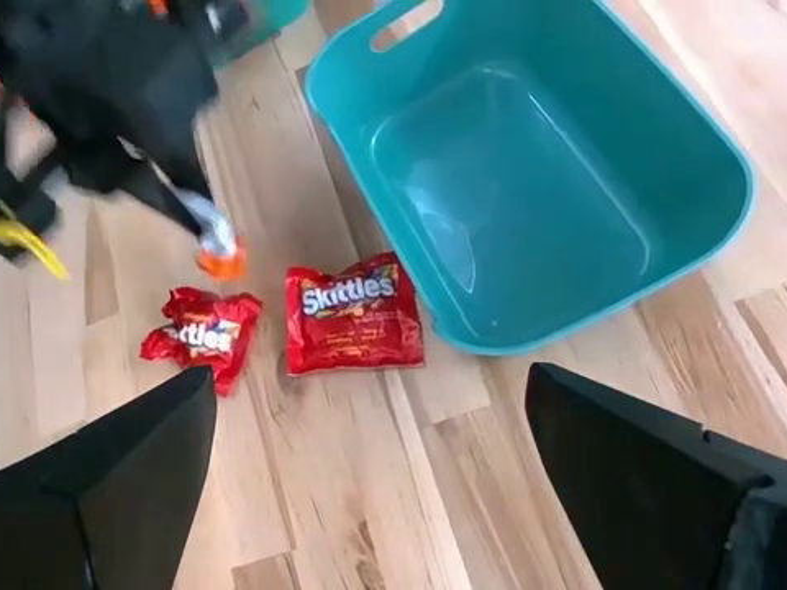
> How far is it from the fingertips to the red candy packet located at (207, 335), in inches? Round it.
10 in.
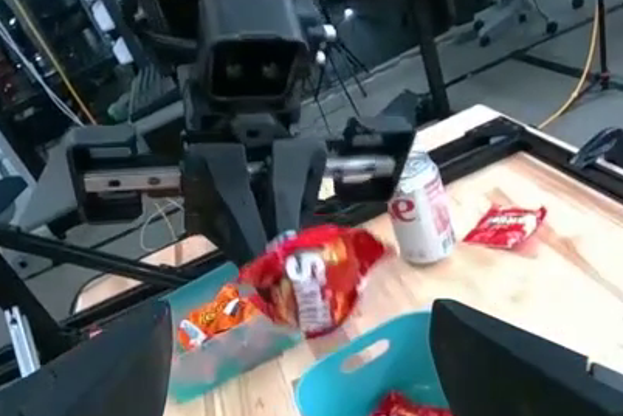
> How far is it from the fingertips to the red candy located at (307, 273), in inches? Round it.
3 in.
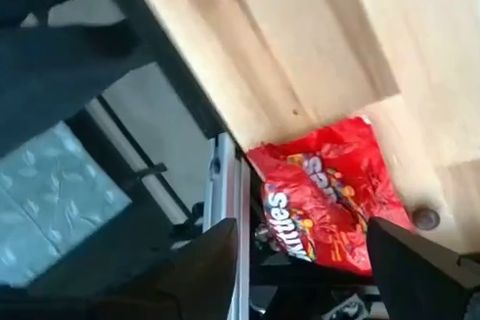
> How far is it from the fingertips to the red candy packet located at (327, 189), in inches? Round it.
2 in.
